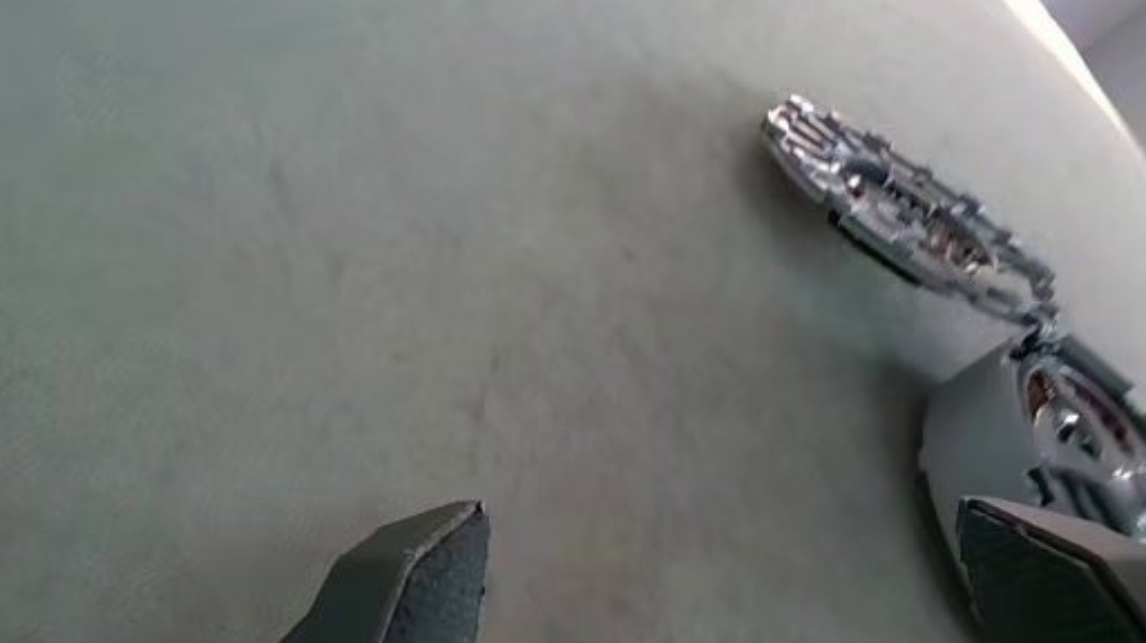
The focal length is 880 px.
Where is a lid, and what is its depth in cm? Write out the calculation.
Position in the image: (887, 204)
Opposite edges: (764, 121), (1055, 317)
Span in the image = √((1055 − 764)² + (317 − 121)²) = 351 px
Actual span ≈ 8.3 cm
Depth = focal length × actual span ÷ span in the image = 880 × 8.3 ÷ 351 = 20.8 cm
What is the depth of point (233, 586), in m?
0.090
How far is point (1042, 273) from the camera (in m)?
0.222
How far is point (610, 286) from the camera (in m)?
0.155
